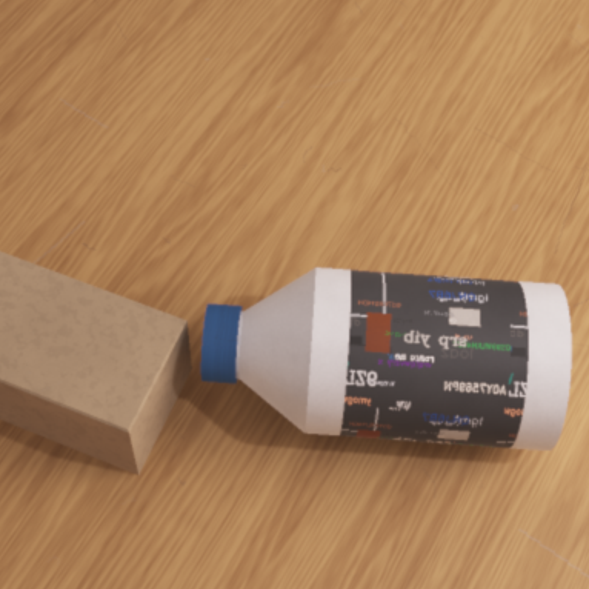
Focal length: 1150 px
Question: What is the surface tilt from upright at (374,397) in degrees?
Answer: Around 33 deg

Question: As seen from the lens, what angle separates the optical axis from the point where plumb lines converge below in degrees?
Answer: Around 30 deg

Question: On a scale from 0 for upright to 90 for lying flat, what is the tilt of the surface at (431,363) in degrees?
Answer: Around 59 deg

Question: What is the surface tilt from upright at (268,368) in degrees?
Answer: Around 31 deg

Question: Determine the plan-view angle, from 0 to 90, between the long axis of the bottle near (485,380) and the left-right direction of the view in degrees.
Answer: Around 4 deg

